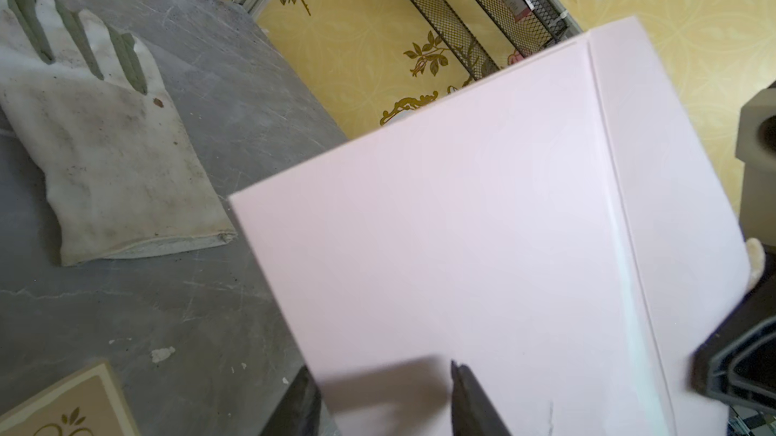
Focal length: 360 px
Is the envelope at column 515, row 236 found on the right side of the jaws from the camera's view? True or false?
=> true
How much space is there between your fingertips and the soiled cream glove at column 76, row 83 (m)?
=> 0.339 m
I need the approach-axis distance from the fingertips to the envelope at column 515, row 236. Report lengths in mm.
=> 20 mm
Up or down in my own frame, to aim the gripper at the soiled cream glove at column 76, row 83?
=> up
